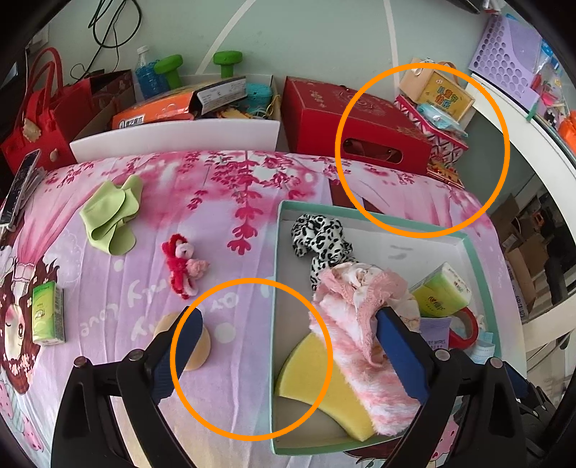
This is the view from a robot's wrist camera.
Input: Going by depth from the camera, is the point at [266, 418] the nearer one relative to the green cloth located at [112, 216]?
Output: yep
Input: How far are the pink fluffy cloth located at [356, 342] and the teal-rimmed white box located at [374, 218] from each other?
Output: approximately 15.7 cm
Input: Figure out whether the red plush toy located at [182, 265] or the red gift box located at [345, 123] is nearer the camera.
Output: the red plush toy
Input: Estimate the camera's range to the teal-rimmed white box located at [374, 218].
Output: approximately 23.9 cm
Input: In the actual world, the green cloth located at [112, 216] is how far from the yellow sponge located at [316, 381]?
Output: approximately 25.4 cm
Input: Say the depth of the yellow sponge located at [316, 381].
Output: approximately 13.5 cm
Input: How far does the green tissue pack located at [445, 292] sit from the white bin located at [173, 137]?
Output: approximately 40.1 cm
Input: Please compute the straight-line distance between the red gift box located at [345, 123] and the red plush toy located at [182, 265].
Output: approximately 36.2 cm
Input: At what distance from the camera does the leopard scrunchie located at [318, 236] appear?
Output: approximately 18.8 cm
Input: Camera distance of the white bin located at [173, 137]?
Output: approximately 27.8 cm
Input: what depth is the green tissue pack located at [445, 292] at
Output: approximately 16.2 cm
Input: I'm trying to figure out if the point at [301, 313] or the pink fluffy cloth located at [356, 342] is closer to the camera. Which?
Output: the pink fluffy cloth located at [356, 342]
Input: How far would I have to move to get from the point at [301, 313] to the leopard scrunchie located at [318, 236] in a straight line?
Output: approximately 7.0 cm
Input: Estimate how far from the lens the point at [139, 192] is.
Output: approximately 21.9 cm
